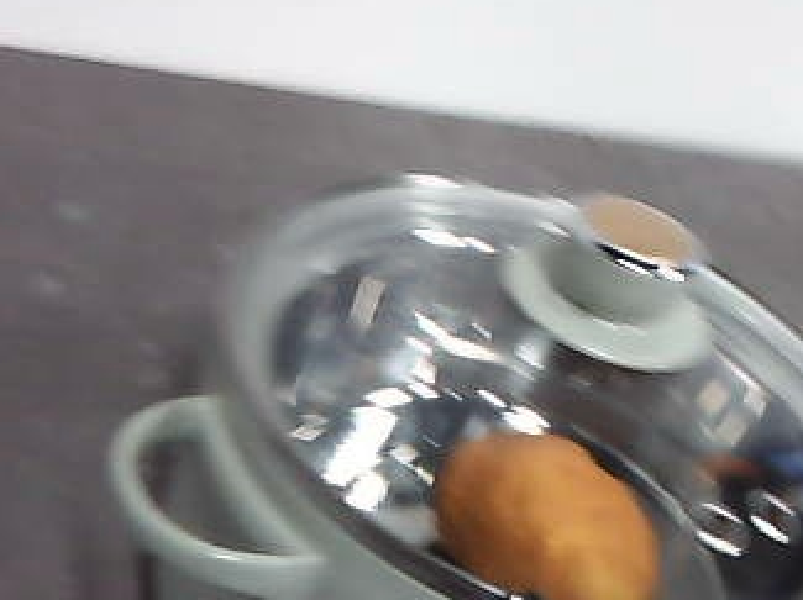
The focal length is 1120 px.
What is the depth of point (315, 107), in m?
0.822
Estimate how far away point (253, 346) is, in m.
0.336
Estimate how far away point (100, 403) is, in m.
0.505
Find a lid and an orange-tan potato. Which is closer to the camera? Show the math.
Lid: at (421, 314), depth ≈ 44.4 cm
Orange-tan potato: at (534, 519), depth ≈ 37.2 cm
Compare the depths: 37.2 < 44.4
Answer: orange-tan potato
